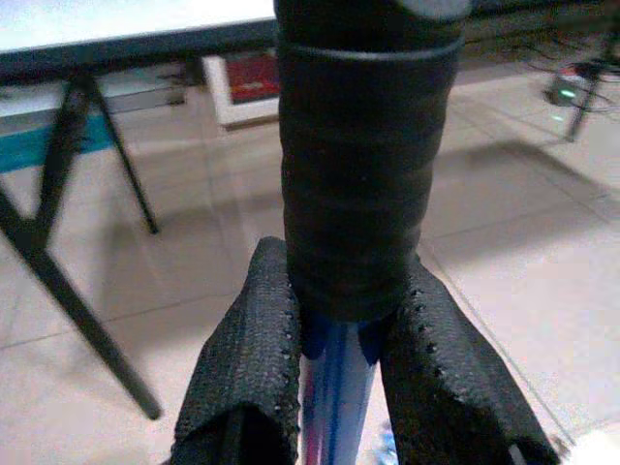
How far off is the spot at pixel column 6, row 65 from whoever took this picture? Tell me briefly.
The depth of the spot at pixel column 6, row 65 is 36.2 centimeters.

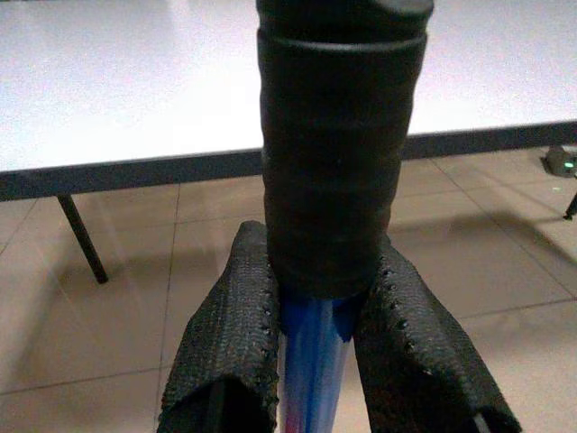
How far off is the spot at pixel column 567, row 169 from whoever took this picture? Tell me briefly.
The depth of the spot at pixel column 567, row 169 is 121.9 centimeters.

